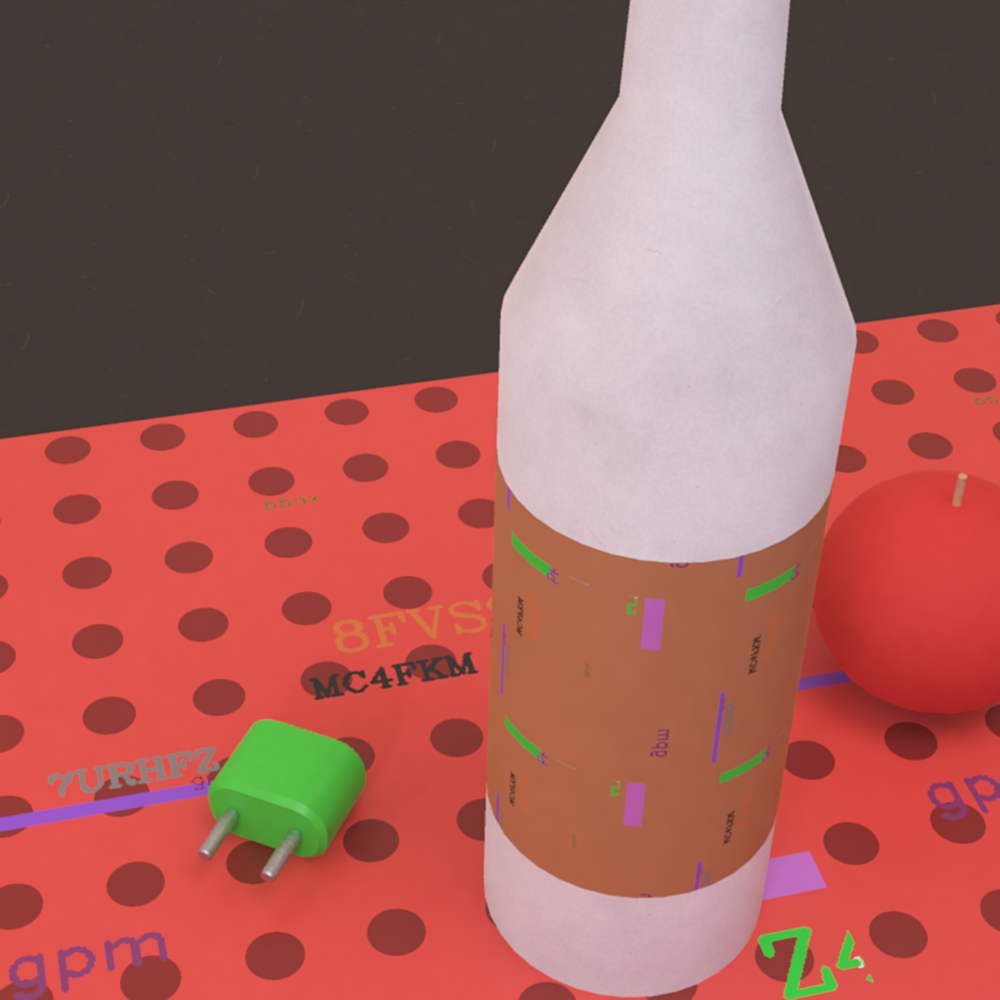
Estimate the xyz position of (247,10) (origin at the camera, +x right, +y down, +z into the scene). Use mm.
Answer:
(-379, -735, 2980)

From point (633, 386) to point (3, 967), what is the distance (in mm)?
245

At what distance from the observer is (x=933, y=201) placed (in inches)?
102.42

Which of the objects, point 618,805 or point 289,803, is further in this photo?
point 289,803

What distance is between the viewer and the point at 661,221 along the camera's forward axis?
0.385 metres

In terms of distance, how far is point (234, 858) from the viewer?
54.7 cm

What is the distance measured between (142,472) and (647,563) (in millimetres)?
299

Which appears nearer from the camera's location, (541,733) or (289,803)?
(541,733)

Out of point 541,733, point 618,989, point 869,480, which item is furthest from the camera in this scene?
point 869,480

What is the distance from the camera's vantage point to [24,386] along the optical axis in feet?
7.348

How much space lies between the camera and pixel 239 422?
69.8cm

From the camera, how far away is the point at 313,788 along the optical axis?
53.8cm

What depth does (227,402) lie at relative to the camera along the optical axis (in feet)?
7.303

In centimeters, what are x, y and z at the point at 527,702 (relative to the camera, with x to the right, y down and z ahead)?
(0.6, 4.7, 46.5)

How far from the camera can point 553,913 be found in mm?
502

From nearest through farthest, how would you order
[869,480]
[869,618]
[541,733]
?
1. [541,733]
2. [869,618]
3. [869,480]

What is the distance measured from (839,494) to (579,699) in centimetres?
24.9

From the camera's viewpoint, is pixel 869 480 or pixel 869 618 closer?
pixel 869 618

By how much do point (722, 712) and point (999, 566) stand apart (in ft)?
0.459

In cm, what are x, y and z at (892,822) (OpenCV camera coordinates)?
(11.1, 9.1, 56.3)

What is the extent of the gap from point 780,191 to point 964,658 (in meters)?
0.211

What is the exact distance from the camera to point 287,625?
2.030ft
